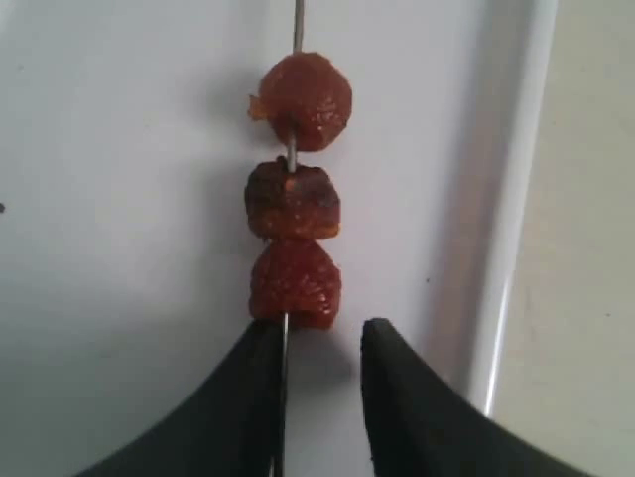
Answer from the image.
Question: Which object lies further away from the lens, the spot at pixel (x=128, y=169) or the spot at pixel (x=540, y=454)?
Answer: The spot at pixel (x=128, y=169)

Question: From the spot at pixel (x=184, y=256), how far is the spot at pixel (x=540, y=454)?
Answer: Approximately 105 millimeters

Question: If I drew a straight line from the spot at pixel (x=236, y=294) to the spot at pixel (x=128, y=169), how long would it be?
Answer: Approximately 52 millimeters

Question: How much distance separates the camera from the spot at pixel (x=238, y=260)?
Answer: Approximately 140 millimeters

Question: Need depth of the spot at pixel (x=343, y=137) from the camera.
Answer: Approximately 146 millimeters

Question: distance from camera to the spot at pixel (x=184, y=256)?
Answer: Approximately 142 millimeters

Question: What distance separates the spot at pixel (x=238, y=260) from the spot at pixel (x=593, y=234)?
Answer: Approximately 98 millimeters

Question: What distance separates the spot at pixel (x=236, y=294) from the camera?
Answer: Approximately 138 millimeters

